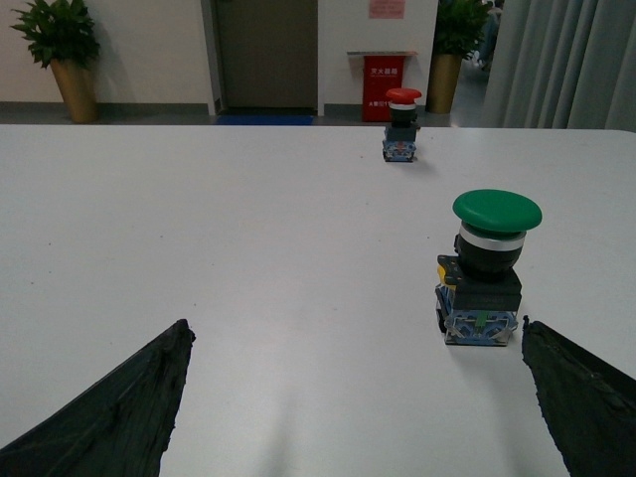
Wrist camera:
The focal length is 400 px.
How far from the camera would you say the red-capped button near (399, 125) is? Reply in plain English.

The image puts the red-capped button near (399, 125) at a depth of 17.2 inches.

The point at (257, 200) and the green-capped button near (487, 269): distance? Reply in plain English.

Measured in 3D, the distance from the point at (257, 200) to the green-capped button near (487, 269) is 9.4 inches.

Compute the depth of the green-capped button near (487, 269) in camera coordinates. Reply in plain English.

The green-capped button near (487, 269) appears at a camera distance of 7.5 inches.

The point at (257, 200) vs the point at (478, 447), which is nearer the lens? Reply in plain English.

Weighing the point at (257, 200) against the point at (478, 447) for camera distance, the nearer is the point at (478, 447).

Checking: how far is the point at (437, 234) from my camera right now? Reply in plain English.

From the viewpoint of this photo, the point at (437, 234) is 12.5 inches away.

Is the distance from the camera to the point at (605, 236) smaller than the distance from the camera to the point at (256, 130)?

Yep.

